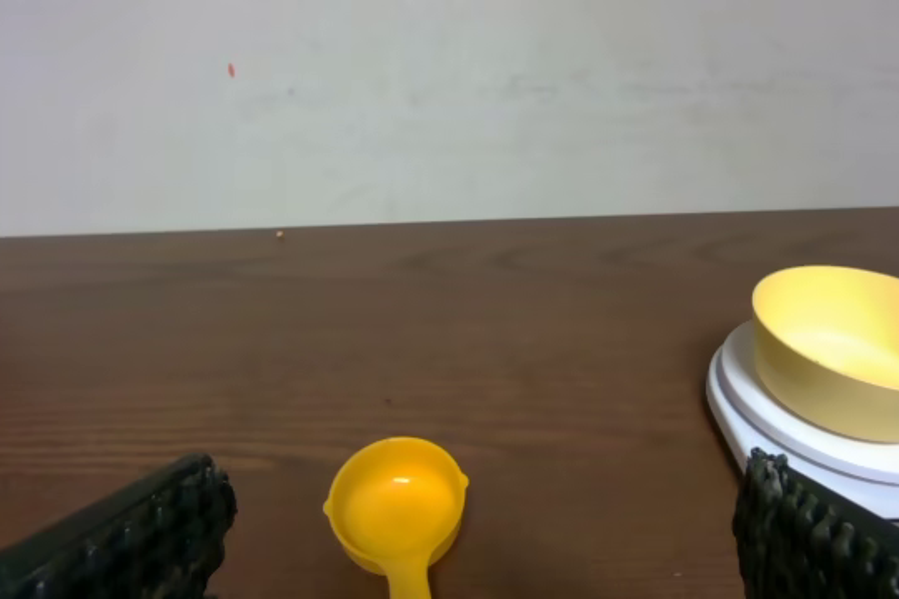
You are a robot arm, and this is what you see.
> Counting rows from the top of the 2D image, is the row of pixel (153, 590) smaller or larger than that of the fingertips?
Larger
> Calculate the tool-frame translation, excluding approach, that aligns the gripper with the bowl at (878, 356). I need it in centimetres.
23.5 centimetres right and 10.0 centimetres down
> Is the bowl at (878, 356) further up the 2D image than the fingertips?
Yes
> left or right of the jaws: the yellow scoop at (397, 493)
Left
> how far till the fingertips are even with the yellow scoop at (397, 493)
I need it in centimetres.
13.8 centimetres
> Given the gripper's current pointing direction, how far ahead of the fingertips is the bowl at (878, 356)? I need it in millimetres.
205 millimetres
